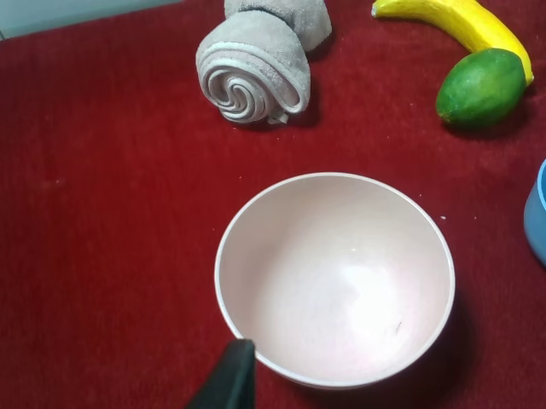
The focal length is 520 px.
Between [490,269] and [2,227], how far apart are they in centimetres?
37.5

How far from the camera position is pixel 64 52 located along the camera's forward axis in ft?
1.763

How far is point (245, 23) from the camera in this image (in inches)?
17.15

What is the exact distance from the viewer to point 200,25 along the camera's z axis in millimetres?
555

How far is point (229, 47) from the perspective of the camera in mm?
419

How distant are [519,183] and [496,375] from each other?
16.1 cm

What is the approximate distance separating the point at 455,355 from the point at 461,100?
0.659ft

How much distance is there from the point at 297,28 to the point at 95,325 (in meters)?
0.308

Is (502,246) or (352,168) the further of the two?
(352,168)

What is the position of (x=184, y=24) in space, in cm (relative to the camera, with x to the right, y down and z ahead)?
(-10.1, -19.7, 55.7)

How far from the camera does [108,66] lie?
0.522 meters

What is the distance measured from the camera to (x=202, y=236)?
15.92 inches

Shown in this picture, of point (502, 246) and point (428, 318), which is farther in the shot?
point (502, 246)

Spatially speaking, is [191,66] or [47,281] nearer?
[47,281]

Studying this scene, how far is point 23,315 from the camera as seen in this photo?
373 mm

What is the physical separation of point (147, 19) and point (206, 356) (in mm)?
385

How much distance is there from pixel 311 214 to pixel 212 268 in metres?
0.086

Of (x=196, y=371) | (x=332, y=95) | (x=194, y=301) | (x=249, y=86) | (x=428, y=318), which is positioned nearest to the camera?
(x=428, y=318)

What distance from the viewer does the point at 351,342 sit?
34.1 centimetres

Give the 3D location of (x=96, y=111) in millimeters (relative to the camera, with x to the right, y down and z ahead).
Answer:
(-170, -91, 486)

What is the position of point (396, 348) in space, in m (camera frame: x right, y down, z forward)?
(0.073, 0.088, 0.325)

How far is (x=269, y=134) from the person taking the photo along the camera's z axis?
0.460 meters

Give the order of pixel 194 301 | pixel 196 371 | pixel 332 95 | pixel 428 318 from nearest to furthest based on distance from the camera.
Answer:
1. pixel 428 318
2. pixel 196 371
3. pixel 194 301
4. pixel 332 95
